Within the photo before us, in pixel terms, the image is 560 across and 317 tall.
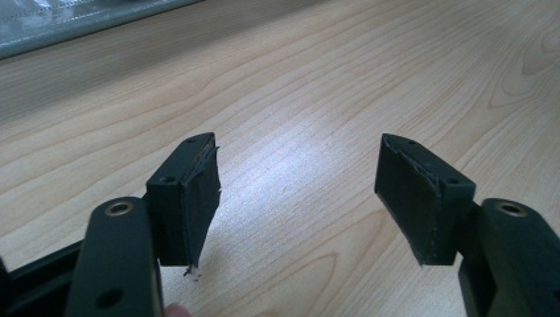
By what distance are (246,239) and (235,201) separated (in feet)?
0.066

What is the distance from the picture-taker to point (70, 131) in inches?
5.85

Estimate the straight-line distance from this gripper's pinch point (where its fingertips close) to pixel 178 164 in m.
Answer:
0.043

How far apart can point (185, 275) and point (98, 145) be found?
0.267 feet

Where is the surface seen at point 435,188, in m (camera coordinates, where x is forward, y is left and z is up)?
(0.075, -0.041, -0.008)

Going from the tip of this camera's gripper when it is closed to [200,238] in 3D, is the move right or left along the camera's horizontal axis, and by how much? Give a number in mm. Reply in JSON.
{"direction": "left", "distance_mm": 29}

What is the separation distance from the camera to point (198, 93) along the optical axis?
0.176 m

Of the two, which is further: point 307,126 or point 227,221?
point 307,126

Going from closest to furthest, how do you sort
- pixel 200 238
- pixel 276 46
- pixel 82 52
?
pixel 200 238 < pixel 82 52 < pixel 276 46

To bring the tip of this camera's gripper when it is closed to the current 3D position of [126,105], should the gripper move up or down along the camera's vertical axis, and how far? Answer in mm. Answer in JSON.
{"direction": "up", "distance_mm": 26}

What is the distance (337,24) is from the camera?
23.7cm

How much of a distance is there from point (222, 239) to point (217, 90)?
9.3 centimetres

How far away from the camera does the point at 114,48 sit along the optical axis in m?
0.181

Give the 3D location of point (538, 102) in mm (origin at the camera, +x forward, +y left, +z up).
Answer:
(236, -214, 47)

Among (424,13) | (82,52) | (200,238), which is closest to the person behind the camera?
(200,238)

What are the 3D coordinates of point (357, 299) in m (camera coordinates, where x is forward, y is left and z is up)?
(0.134, -0.036, -0.066)

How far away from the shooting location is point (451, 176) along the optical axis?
3.01 inches

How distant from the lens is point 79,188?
136 mm

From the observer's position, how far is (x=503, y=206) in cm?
7.0

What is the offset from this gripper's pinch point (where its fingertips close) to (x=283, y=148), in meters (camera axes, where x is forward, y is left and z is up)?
(0.061, 0.003, 0.001)

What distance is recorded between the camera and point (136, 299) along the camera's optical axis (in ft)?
0.160

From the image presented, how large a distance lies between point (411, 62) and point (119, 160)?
221 millimetres

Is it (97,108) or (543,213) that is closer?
(97,108)

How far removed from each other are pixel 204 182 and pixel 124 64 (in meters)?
0.131

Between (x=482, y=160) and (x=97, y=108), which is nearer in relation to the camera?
(x=97, y=108)

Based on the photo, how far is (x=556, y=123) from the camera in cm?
22.6

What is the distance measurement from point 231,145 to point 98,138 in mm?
69
